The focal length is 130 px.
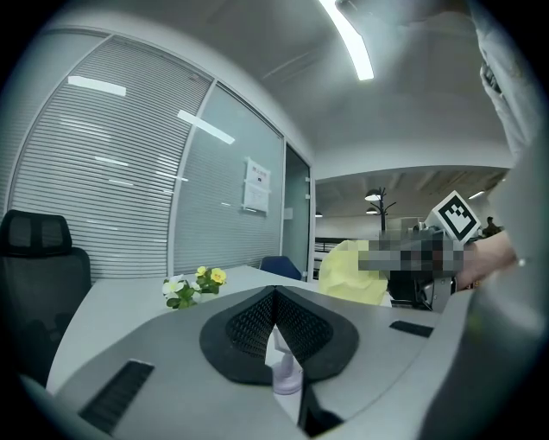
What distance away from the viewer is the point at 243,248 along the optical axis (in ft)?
3.586

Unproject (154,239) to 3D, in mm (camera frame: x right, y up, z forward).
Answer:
(-676, -111, 571)

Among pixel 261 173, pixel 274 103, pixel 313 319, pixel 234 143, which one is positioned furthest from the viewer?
pixel 274 103

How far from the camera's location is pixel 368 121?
187.6 centimetres

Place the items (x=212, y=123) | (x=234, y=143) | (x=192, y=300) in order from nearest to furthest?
1. (x=192, y=300)
2. (x=212, y=123)
3. (x=234, y=143)

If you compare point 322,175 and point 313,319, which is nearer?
point 313,319

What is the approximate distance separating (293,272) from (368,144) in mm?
2527

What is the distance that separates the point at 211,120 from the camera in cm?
84.6

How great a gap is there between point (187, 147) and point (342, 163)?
7.888ft

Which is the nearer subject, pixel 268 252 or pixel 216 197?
pixel 216 197

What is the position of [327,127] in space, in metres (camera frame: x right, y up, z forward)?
(1.086, 1.896, 2.223)

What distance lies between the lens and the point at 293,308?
0.082m

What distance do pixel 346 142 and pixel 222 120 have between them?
2298mm

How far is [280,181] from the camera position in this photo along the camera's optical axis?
1.558 metres

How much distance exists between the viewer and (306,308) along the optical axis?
0.071 meters

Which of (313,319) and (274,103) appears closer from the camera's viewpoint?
(313,319)

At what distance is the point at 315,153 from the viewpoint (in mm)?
2476

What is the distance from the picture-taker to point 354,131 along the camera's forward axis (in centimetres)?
204.0

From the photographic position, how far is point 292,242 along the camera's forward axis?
2.333 metres

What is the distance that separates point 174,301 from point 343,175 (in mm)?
2597

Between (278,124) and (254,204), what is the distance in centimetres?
124.5

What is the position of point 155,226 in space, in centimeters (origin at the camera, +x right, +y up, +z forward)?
(-67.0, -3.4, 58.3)

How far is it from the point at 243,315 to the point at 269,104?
2.139 m
